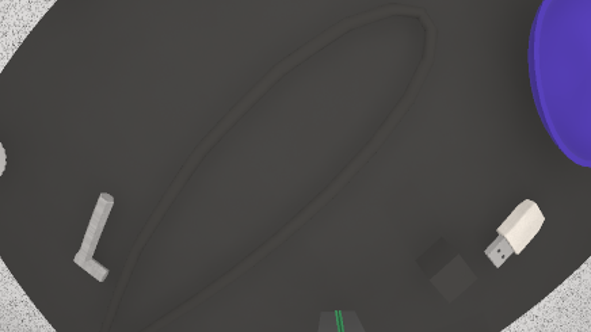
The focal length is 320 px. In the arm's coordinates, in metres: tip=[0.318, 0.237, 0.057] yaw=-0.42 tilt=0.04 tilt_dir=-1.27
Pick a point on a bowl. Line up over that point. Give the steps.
Bowl: pixel (582, 73)
Going straight down, the gripper lands at: (334, 306)
Error right in the image ≈ 0.132 m
Error up in the image ≈ 0.122 m
Image right, in the arm's axes = (cos(yaw), sin(yaw)) = (cos(-0.42), sin(-0.42)) = (0.913, -0.408)
Image up, in the arm's axes = (-sin(yaw), cos(yaw)) = (0.408, 0.913)
Move = error right · image right + error up · image up = 0.132 · (0.913, -0.408) + 0.122 · (0.408, 0.913) = (0.170, 0.058) m
New position = tip + move = (0.318, 0.237) + (0.170, 0.058) = (0.488, 0.295) m
Length of the move = √(0.170² + 0.058²) = 0.180 m
Already lined up (within 0.02 m)? 0.180 ≥ 0.02, so no
